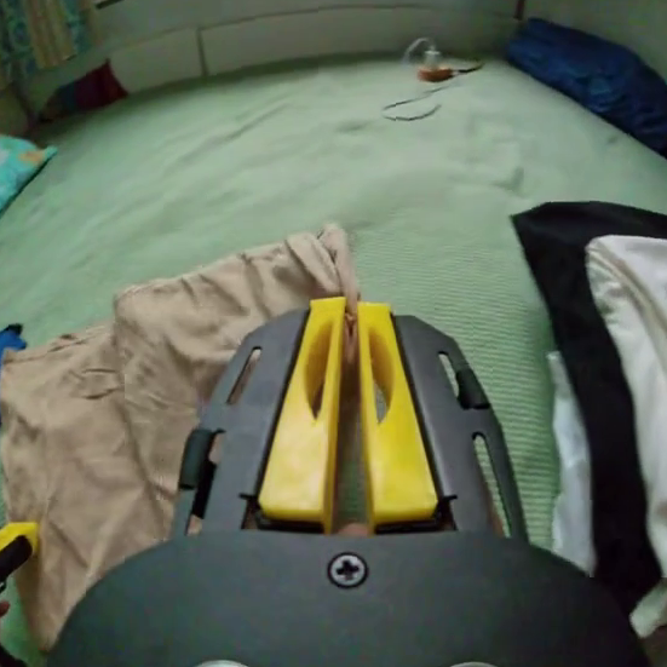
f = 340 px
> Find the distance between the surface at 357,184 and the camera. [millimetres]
Around 441 millimetres.
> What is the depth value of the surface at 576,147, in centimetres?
Around 48.4 centimetres.
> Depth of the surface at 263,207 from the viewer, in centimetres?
Around 42.8 centimetres.
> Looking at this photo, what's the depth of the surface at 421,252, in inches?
Around 13.9 inches.
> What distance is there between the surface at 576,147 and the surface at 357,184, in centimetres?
Around 46.5 centimetres.
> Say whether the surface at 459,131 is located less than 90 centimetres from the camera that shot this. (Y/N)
Y.
